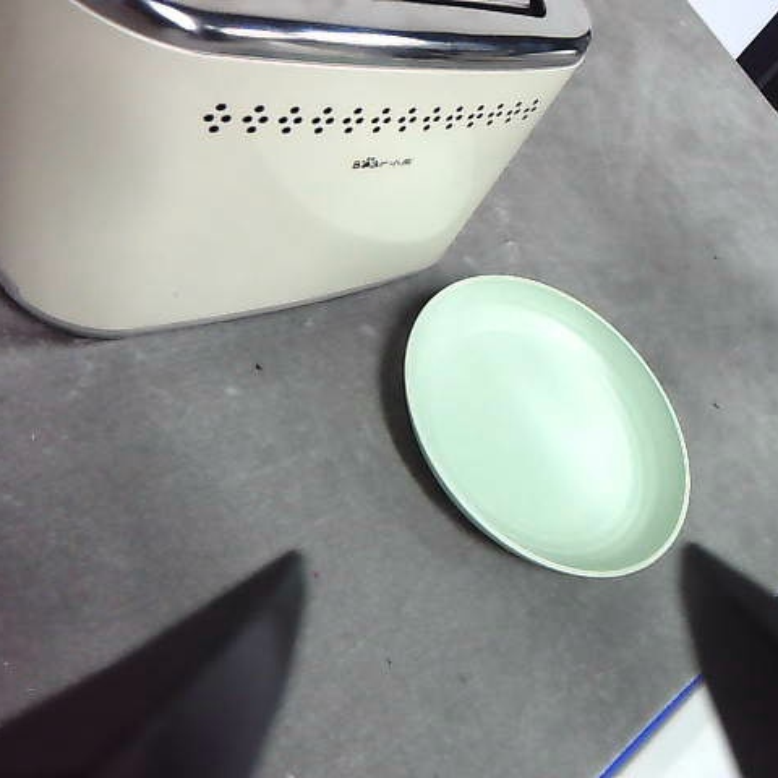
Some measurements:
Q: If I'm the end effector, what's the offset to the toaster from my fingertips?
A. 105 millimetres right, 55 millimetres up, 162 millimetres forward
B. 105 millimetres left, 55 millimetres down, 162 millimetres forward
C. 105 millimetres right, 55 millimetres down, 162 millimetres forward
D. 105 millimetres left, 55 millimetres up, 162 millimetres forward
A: D. 105 millimetres left, 55 millimetres up, 162 millimetres forward
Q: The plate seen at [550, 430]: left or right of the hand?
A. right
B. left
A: A. right
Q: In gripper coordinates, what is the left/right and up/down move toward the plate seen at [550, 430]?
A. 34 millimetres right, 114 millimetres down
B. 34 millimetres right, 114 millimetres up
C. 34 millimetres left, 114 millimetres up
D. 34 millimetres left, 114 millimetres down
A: A. 34 millimetres right, 114 millimetres down
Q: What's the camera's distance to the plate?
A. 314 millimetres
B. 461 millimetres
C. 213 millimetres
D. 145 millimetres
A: B. 461 millimetres
